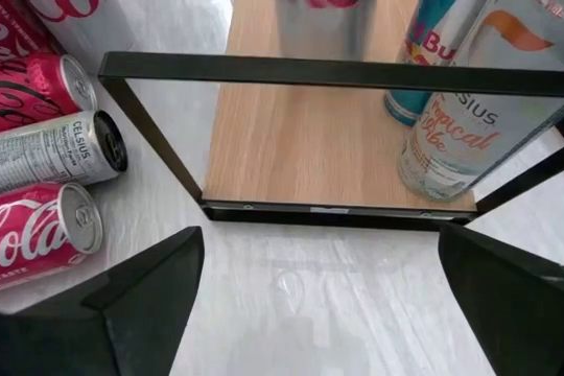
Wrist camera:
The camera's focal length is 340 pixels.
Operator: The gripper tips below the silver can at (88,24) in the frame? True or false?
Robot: true
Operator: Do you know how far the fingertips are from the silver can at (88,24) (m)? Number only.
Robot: 0.300
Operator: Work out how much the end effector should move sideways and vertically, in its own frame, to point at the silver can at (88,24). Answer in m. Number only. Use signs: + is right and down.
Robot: (-0.184, -0.086)
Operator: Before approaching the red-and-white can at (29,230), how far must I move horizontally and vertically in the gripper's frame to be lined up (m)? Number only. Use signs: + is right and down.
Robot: (-0.177, 0.044)
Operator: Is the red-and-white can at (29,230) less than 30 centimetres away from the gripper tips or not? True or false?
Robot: true
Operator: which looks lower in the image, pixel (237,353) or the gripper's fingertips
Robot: pixel (237,353)
